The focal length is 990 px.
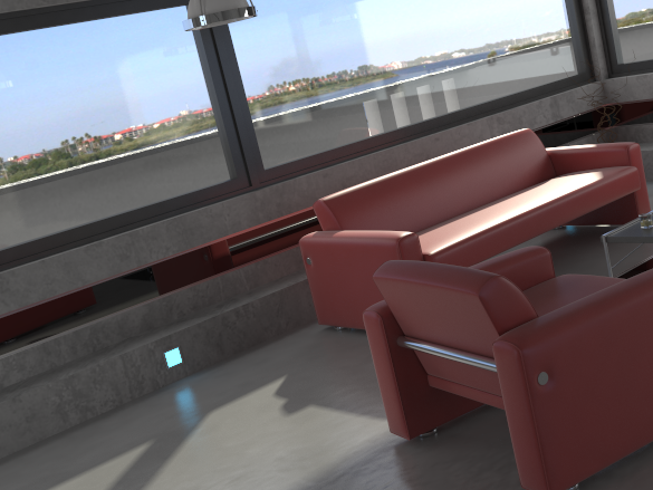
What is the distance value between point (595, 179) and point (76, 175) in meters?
3.60

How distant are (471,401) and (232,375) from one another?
81.9 inches

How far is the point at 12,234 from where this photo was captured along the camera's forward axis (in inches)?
249

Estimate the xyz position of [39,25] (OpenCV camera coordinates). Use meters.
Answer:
(-1.78, -1.37, 6.37)

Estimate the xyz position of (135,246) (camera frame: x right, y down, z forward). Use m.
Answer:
(-1.25, 0.01, 6.67)

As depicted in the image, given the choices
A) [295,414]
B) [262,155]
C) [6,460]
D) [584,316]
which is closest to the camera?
[584,316]

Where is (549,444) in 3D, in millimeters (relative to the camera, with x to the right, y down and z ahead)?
(829, 743, 3620)

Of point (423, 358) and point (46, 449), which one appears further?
point (46, 449)

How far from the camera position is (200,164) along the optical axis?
7129 millimetres

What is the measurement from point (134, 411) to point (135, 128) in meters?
1.94

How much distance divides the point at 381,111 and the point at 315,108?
672mm

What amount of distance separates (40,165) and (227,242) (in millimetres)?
1365

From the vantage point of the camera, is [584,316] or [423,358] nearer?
[584,316]

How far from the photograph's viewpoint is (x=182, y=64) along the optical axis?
23.1 feet

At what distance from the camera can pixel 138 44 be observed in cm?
684

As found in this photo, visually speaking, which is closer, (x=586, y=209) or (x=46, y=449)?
(x=46, y=449)

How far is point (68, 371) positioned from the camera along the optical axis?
6179 mm

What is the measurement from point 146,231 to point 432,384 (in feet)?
9.40

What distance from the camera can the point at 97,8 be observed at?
6.60 meters

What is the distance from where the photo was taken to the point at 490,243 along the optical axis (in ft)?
20.6

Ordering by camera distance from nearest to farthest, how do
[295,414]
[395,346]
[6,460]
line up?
[395,346] → [295,414] → [6,460]

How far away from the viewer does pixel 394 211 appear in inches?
271

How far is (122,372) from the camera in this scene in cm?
627
